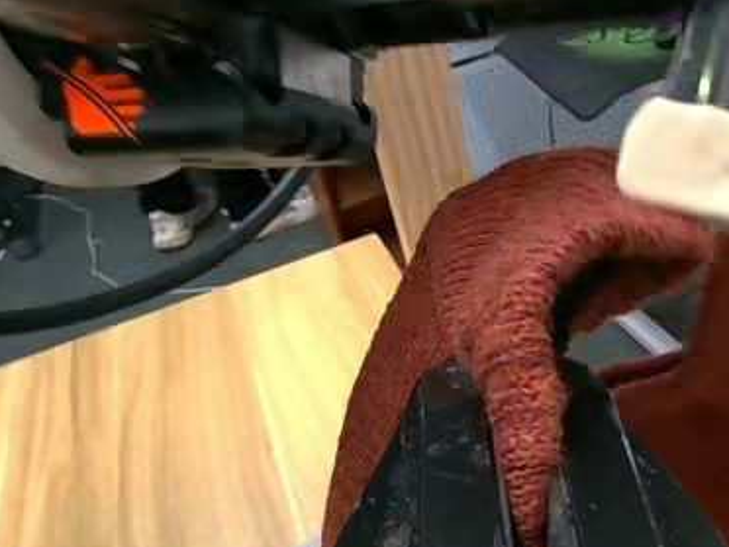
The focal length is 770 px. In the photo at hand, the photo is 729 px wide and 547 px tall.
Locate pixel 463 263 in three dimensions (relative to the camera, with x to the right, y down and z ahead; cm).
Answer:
(1.2, -0.1, 8.9)

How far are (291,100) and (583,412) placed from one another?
0.210 feet

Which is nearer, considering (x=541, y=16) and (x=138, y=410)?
(x=541, y=16)

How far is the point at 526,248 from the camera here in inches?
3.14

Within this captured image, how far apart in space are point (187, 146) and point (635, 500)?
76mm

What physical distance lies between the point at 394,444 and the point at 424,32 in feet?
0.217

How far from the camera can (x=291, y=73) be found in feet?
0.368

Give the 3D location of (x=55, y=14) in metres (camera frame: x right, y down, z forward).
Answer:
(-0.036, -0.030, 0.092)

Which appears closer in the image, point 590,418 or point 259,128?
point 590,418

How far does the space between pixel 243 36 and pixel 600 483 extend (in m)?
0.073

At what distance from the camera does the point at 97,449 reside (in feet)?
1.332

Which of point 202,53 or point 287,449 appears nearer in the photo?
point 202,53

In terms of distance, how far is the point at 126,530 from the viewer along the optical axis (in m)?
0.353

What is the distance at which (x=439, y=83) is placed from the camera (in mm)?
421

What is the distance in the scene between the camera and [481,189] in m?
0.106

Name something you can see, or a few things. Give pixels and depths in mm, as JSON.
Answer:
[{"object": "rust red sock", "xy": [490, 295], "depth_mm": 78}]

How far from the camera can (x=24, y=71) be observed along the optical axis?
0.113 m

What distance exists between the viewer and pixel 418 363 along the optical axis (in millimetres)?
93
